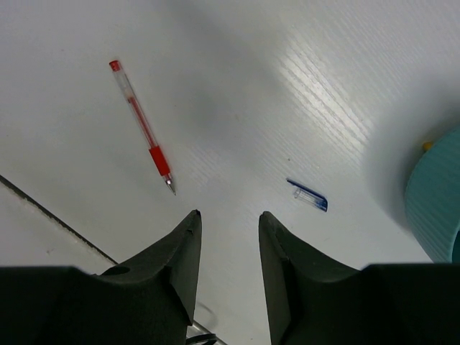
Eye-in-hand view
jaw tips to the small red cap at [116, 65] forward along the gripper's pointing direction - 16.0 centimeters.
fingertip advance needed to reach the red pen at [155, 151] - 12.0 centimeters.
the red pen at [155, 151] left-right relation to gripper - Left.
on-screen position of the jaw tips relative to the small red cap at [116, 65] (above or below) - Below.
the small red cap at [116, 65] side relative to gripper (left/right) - Left.
